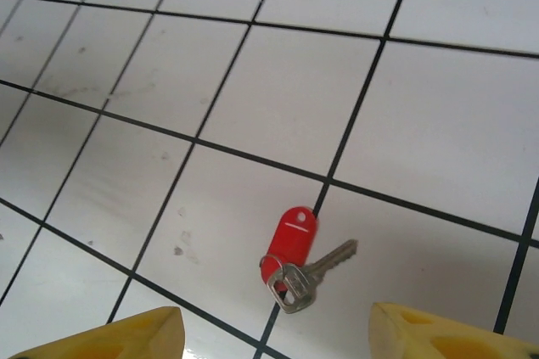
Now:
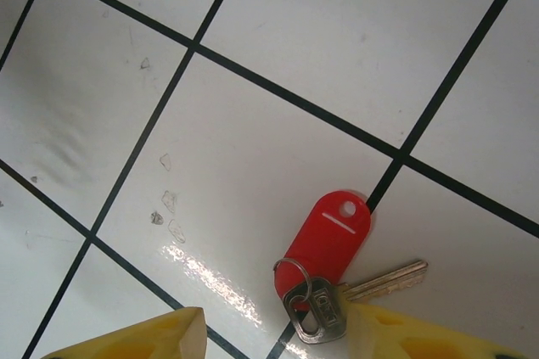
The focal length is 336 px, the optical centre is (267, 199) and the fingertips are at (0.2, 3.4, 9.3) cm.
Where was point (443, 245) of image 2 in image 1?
[364, 228]
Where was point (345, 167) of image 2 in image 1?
[295, 193]
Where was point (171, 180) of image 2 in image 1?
[186, 223]
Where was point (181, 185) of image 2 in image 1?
[193, 225]
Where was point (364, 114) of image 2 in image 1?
[302, 161]
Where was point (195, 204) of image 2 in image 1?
[204, 236]
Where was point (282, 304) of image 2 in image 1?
[268, 288]
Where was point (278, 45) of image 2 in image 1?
[247, 131]
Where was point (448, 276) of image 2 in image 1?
[371, 246]
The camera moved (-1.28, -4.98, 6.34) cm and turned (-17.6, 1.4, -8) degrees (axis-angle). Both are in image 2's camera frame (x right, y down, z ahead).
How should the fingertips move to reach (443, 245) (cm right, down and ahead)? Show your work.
Match in image 1: (364, 228)
Lens distortion: small
With the camera's turn undone = (364, 228) rotated by (17.6, -1.4, 8) degrees = (359, 137)
Shift in y = 137 - 245 = -108 px
Pixels from centre = 137 - 199 = -62 px
Depth = (focal length * move down - pixels from centre * move ahead) / shift = (336 * (-4.98) - (-62) * 6.34) / (-108) = (-1673.28 - (-393.08)) / (-108) = -1280.2 / (-108) = 11.9 cm
Right of the camera = (x - centre x) * depth / focal length = (443 - 267) * 11.9 / 336 = 6.2 cm
Down from the camera = (y - centre y) * depth / focal length = (245 - 199) * 11.9 / 336 = 1.6 cm
Offset = (right, down, depth) - fingertips = (6.2, 1.6, 11.9) - (0.2, 3.4, 9.3) = (6.0, -1.8, 2.6) cm
Would closing now pinch that exact spot? no
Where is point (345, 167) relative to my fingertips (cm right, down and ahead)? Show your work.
Match in image 1: (295, 193)
Lens distortion: small
With the camera's turn undone = (295, 193) rotated by (17.6, -1.4, 8) degrees = (296, 90)
Shift in y = 90 - 167 = -77 px
Pixels from centre = 90 - 199 = -109 px
Depth = (focal length * move down - pixels from centre * move ahead) / shift = (336 * (-4.98) - (-109) * 6.34) / (-77) = (-1673.28 - (-691.06)) / (-77) = -982.22 / (-77) = 12.8 cm
Right of the camera = (x - centre x) * depth / focal length = (345 - 267) * 12.8 / 336 = 3.0 cm
Down from the camera = (y - centre y) * depth / focal length = (167 - 199) * 12.8 / 336 = -1.2 cm
Offset = (right, down, depth) - fingertips = (3.0, -1.2, 12.8) - (0.2, 3.4, 9.3) = (2.8, -4.6, 3.5) cm
Would closing now pinch that exact spot? no
